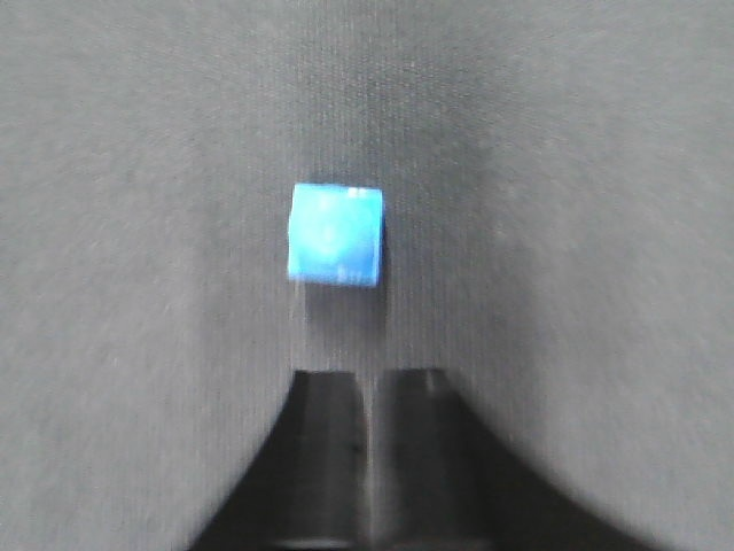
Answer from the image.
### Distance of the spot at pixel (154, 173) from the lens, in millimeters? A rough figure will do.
Estimated at 230 millimeters.

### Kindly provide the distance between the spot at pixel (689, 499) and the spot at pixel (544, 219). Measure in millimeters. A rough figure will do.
Looks like 131 millimeters.

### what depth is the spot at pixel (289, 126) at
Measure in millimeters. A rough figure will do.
Roughly 229 millimeters from the viewpoint.

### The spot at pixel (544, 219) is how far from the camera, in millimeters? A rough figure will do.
Close to 230 millimeters.

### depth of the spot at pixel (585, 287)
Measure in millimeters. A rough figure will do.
230 millimeters or so.

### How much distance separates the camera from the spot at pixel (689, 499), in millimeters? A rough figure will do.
It's roughly 236 millimeters from the lens.

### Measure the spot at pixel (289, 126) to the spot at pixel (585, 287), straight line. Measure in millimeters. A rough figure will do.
Just about 135 millimeters.

